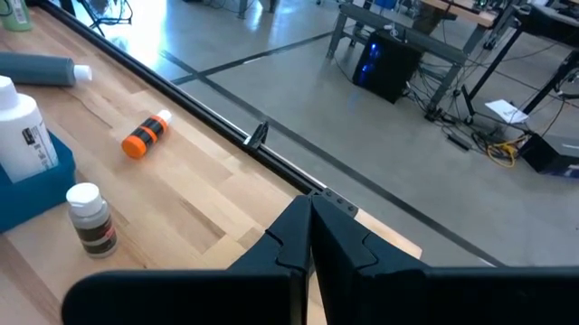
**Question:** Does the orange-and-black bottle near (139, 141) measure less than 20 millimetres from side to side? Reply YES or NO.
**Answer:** NO

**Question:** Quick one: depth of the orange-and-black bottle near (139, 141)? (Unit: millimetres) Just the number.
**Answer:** 441

